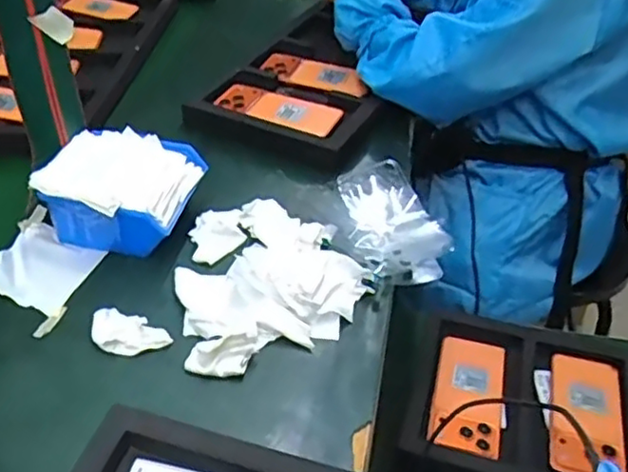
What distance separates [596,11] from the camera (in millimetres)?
768

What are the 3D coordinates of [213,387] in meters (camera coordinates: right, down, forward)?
(-0.082, 0.124, 0.527)

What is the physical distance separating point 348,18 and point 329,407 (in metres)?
0.55

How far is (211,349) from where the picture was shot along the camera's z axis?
1.741ft

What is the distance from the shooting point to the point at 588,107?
86.9 centimetres

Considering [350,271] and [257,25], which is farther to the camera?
[257,25]

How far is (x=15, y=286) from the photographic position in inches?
24.00

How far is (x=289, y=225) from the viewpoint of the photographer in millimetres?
666

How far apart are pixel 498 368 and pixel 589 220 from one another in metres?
0.33

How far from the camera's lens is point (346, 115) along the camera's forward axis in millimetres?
831

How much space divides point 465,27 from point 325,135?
20.6 cm

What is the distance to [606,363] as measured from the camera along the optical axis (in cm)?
79.9

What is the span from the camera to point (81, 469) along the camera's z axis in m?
0.45

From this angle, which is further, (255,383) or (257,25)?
(257,25)

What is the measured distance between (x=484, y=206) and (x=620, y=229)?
25.4cm

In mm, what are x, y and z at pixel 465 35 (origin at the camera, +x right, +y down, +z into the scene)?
(176, -234, 766)

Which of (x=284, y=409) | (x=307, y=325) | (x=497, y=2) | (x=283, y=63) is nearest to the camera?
(x=284, y=409)

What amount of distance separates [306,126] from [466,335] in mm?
330

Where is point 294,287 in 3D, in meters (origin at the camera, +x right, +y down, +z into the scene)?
(-0.017, 0.047, 0.590)

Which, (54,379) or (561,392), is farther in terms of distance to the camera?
(561,392)

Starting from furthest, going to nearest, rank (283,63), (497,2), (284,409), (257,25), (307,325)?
(257,25), (283,63), (497,2), (307,325), (284,409)

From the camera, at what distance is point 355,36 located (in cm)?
87.6

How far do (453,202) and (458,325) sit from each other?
0.24 meters
